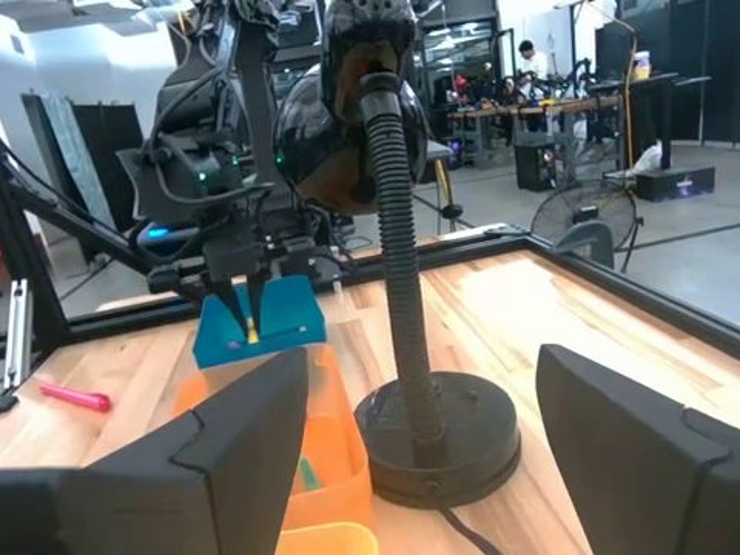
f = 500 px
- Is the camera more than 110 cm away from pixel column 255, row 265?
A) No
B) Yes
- A)
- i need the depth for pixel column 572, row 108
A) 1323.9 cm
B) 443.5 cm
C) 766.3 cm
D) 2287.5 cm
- B)
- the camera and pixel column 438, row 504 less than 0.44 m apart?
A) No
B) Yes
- B)
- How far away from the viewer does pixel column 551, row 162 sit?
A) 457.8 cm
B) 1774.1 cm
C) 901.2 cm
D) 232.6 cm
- A)
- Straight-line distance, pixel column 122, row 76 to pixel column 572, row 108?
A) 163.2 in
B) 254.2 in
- A)
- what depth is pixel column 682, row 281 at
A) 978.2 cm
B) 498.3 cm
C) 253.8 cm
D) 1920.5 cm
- C)
